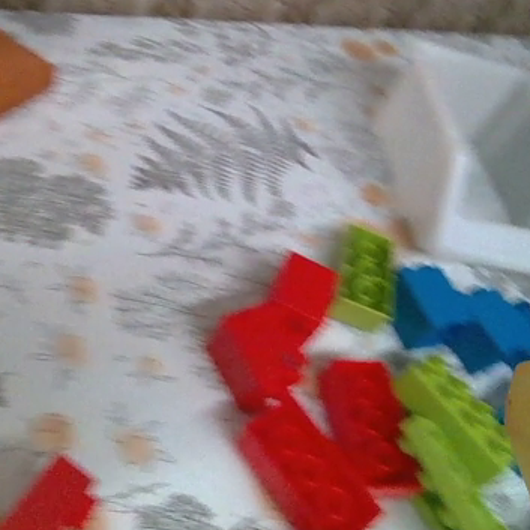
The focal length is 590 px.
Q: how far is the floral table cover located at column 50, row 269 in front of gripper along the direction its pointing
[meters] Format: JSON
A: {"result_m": 0.197}
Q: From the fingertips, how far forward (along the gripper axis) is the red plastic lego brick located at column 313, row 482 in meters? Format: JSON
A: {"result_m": 0.103}
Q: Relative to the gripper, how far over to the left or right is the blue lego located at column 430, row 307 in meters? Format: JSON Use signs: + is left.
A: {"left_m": -0.128}
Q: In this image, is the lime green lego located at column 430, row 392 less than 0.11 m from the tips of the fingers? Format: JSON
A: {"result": false}
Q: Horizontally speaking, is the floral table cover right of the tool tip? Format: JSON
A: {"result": false}
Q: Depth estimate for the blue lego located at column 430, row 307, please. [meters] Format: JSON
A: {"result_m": 0.334}
